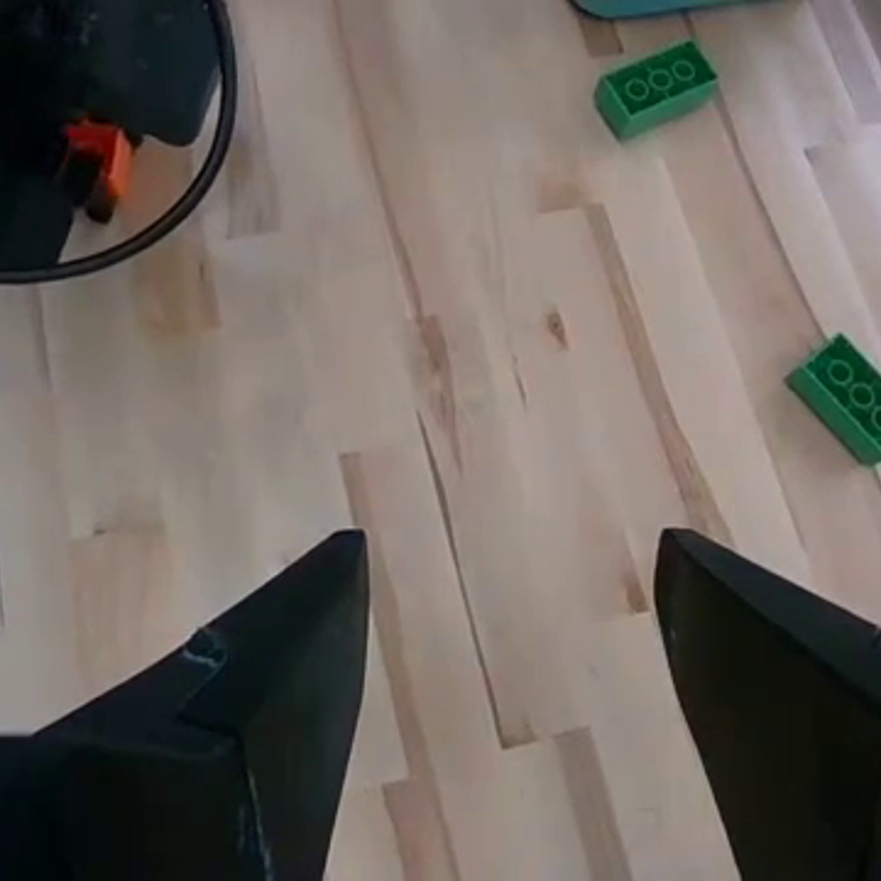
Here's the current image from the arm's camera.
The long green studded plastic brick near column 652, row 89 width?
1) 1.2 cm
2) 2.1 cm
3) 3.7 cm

3)

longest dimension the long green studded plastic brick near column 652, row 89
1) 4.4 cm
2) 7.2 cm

2)

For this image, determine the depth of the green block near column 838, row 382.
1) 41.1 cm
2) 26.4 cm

1)

